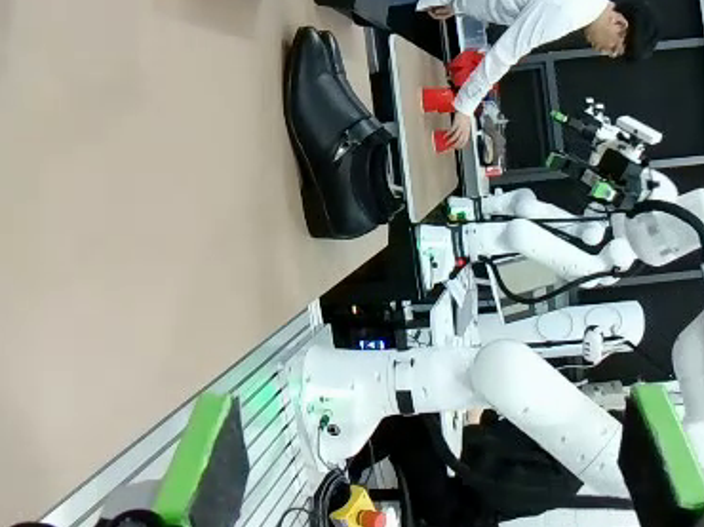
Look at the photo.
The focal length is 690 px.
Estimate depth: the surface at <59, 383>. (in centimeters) 40
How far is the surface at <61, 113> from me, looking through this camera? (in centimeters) 42
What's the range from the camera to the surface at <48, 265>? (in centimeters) 40
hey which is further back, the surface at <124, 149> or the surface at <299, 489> surface at <299, 489>
